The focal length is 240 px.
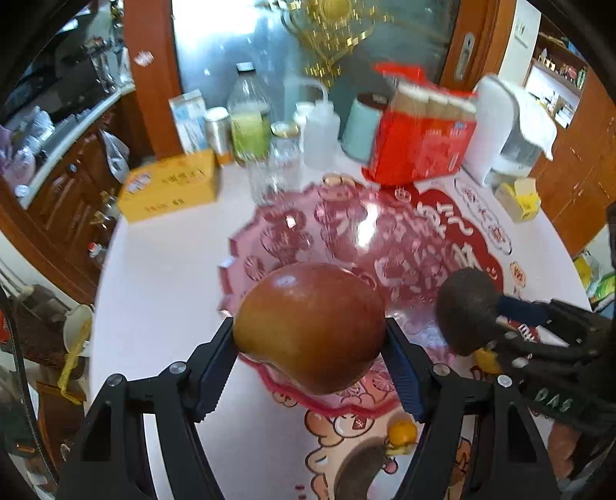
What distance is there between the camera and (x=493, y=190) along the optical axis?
458 millimetres

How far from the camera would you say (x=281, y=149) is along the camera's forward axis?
416 millimetres

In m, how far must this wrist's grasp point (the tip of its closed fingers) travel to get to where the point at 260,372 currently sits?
0.08

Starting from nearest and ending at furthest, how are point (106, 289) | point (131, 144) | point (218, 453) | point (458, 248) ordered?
point (218, 453)
point (106, 289)
point (458, 248)
point (131, 144)

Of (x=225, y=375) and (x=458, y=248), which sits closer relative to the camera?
(x=225, y=375)

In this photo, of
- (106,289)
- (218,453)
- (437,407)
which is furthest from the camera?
(106,289)

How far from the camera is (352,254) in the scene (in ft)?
1.05

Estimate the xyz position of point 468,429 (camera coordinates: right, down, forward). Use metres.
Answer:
(0.211, 0.220, 0.193)

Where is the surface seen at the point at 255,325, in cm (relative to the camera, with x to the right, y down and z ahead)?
(-1.9, 2.3, 8.2)

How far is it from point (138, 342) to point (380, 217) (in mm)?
364

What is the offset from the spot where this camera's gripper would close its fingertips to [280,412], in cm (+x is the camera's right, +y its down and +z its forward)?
(-2.7, 12.6, 8.2)

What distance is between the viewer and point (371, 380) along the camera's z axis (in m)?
0.20

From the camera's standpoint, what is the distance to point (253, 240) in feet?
0.86

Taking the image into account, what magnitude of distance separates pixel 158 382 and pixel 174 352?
0.708 ft

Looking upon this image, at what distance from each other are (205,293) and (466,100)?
61.5cm

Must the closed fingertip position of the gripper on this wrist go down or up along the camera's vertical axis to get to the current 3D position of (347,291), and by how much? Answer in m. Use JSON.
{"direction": "up", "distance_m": 0.023}

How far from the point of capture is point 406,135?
32.3cm

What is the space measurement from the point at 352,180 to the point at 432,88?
0.24 meters

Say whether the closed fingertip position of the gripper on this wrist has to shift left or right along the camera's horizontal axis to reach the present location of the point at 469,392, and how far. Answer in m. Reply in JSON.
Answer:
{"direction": "right", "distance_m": 0.056}

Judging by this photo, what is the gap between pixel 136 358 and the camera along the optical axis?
22.3 centimetres

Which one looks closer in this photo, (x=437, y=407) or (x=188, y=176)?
(x=437, y=407)

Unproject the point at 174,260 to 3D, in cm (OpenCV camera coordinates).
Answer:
(-18.9, -0.1, 30.4)

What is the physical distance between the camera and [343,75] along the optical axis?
385 mm

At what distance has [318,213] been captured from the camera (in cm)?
30.7

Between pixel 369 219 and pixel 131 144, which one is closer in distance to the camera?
pixel 369 219

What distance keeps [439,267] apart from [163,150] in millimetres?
552

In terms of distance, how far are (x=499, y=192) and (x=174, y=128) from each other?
76.8cm
